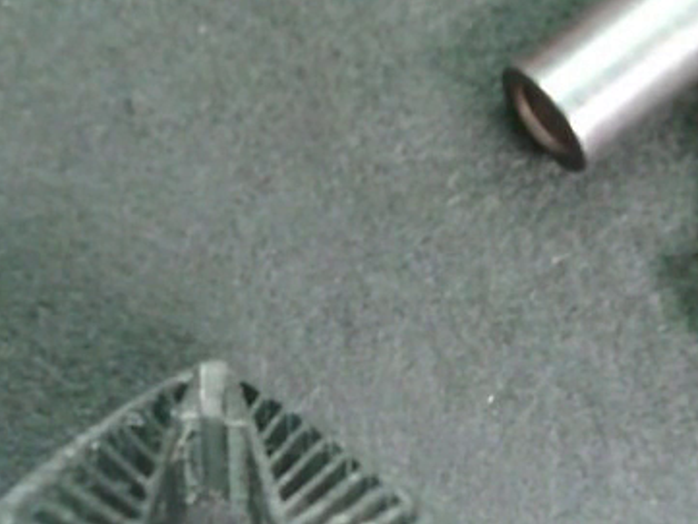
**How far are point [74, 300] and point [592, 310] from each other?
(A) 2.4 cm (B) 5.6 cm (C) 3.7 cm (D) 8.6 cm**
D

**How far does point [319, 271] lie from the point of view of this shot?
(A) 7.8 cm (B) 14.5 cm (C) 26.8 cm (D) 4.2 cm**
B

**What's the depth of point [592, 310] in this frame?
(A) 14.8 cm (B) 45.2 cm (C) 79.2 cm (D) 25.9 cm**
A

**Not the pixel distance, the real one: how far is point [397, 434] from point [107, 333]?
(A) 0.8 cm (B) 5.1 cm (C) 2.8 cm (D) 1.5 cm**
B

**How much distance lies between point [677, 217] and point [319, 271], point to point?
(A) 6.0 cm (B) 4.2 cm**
A

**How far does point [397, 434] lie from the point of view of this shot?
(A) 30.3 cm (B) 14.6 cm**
B

